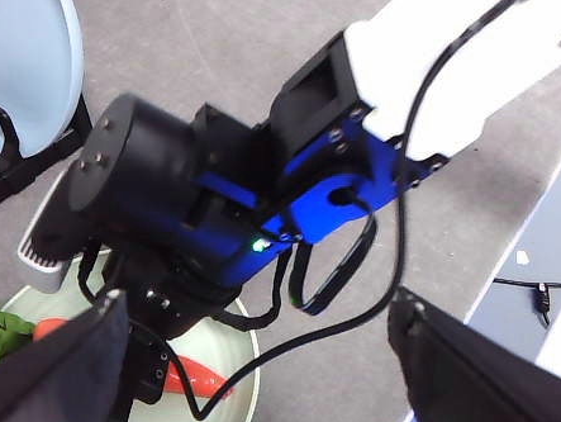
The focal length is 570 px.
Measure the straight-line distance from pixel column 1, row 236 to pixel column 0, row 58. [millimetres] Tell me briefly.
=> Somewhere around 163 millimetres.
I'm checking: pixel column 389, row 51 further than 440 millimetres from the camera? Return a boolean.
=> false
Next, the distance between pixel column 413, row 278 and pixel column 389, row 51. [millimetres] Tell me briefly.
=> Close to 287 millimetres.
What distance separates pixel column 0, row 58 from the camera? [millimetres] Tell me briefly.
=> Pixel column 0, row 58 sits about 519 millimetres away.
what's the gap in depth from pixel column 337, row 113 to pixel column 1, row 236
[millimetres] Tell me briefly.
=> Around 288 millimetres, I think.
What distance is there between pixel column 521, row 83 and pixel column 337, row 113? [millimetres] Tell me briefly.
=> It comes to 69 millimetres.
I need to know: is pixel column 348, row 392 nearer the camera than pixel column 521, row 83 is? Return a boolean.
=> false
